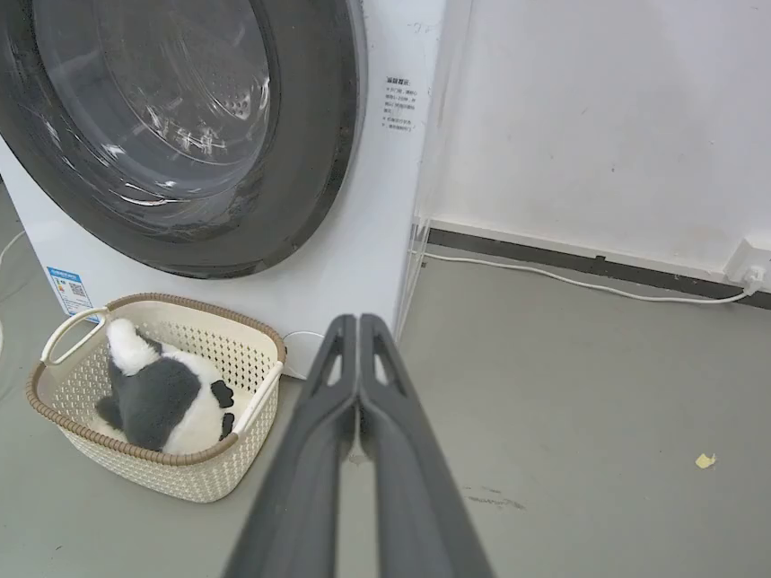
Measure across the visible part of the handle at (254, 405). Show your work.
Physical size ≈ 10.1 cm
Endpoints: (236, 434), (282, 364)
Size in the image = √((282 - 236)² + (434 - 364)²) = 84 px
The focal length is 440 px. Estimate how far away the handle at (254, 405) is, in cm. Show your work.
Depth = focal length · physical size / size in the image = 440 · 10.1 / 84 = 52.9 cm
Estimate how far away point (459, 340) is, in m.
0.846
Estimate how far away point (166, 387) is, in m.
0.572
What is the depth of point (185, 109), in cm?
52.1
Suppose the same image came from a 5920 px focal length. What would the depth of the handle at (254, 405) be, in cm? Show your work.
Depth = focal length · physical size / size in the image = 5920 · 10.1 / 84 = 711.8 cm
